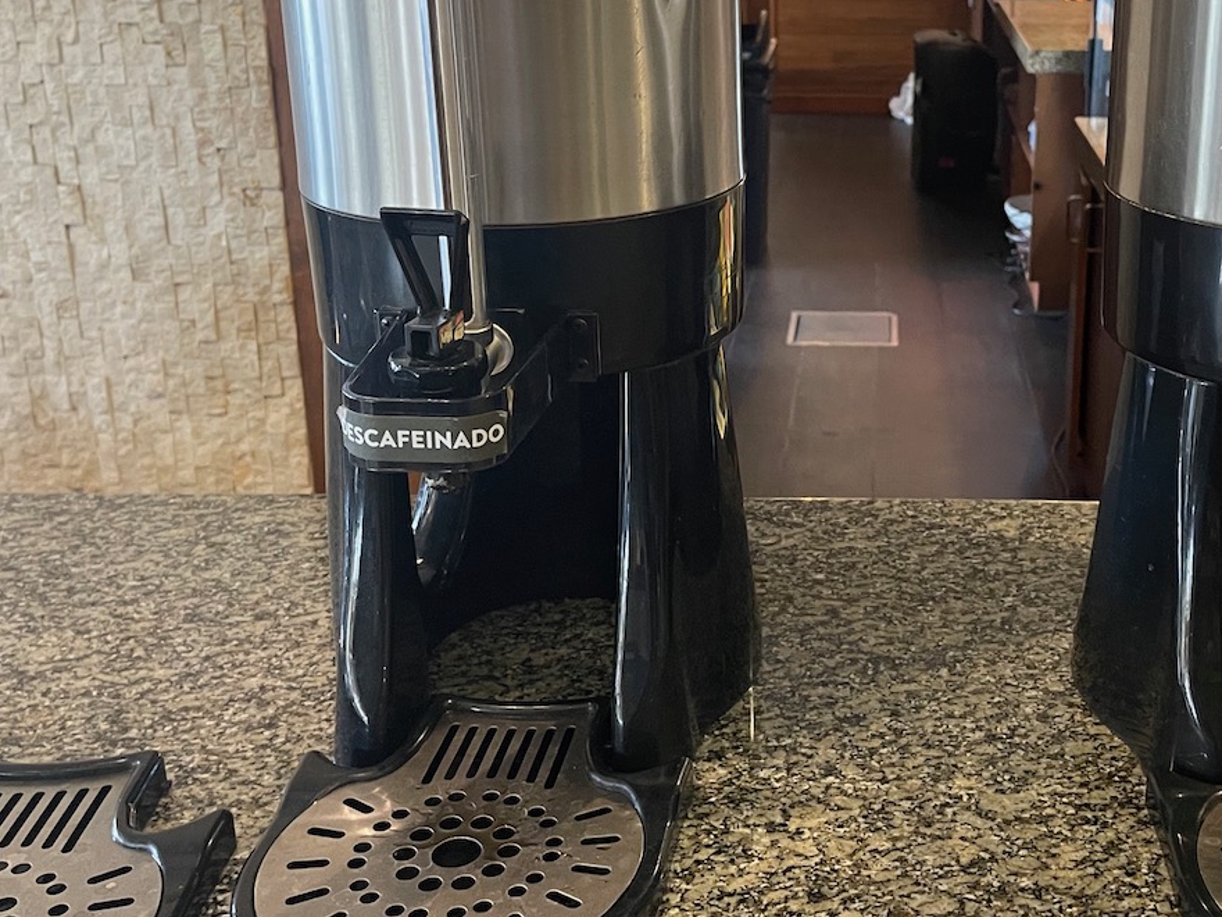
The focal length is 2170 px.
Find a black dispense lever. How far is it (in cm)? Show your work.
Position in the image: (453, 364)
Edges: (415, 470), (467, 220)
Apparent size = √((467 - 415)² + (470 - 220)²) = 255 px
Real size ≈ 10.4 cm
Distance = focal length × real size / apparent size = 2170 × 10.4 / 255 = 88.5 cm
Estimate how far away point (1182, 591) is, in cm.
101.5
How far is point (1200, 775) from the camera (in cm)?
99.3
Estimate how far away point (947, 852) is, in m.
0.955
